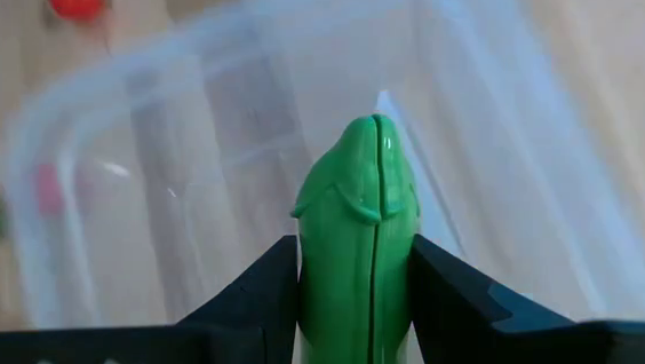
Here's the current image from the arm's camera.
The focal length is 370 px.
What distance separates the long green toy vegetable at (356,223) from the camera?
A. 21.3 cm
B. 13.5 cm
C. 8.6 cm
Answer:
C
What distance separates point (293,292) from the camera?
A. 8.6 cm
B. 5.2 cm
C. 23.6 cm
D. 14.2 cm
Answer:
A
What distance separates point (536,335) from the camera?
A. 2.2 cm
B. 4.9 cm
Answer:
B
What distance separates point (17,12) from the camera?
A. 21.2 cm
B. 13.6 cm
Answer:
A
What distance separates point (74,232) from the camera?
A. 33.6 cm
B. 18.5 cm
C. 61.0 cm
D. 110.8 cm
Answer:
B
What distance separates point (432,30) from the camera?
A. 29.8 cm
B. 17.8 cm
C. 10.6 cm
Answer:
B
